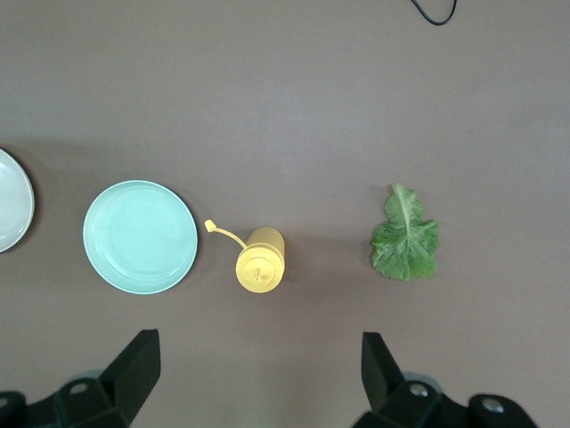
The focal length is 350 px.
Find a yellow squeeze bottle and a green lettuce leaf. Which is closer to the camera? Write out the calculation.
Yellow squeeze bottle: pixel (260, 267), depth ≈ 44.5 cm
Green lettuce leaf: pixel (404, 242), depth ≈ 58.5 cm
Comparison: 44.5 < 58.5
Answer: yellow squeeze bottle
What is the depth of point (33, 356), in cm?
64.8
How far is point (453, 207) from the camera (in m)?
0.592
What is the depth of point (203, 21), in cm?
56.3
